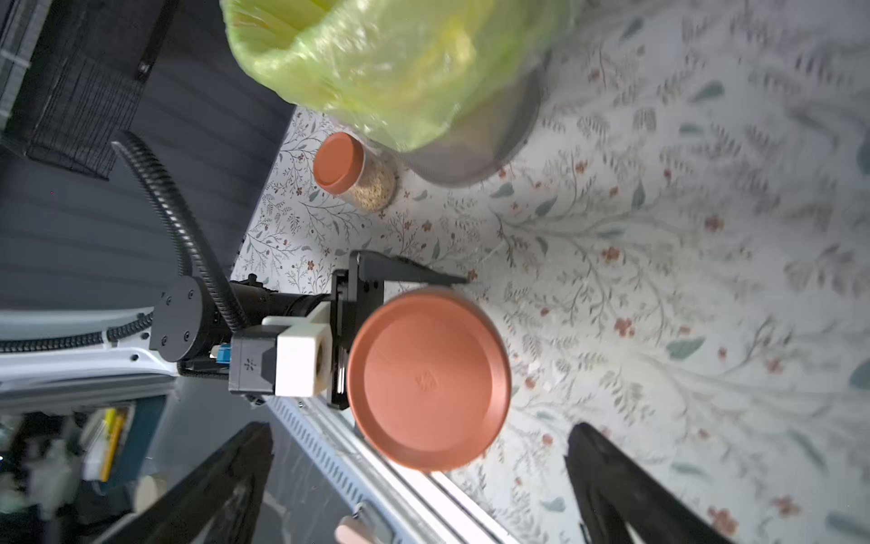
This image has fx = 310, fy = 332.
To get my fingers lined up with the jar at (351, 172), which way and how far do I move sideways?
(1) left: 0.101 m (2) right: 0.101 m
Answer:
1
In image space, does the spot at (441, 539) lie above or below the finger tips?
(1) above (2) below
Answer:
2
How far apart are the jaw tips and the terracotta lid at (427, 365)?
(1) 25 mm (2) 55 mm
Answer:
2
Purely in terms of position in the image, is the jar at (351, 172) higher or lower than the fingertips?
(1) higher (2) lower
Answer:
1
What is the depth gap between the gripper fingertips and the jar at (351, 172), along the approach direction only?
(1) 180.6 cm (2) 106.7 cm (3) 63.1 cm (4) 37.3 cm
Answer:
4
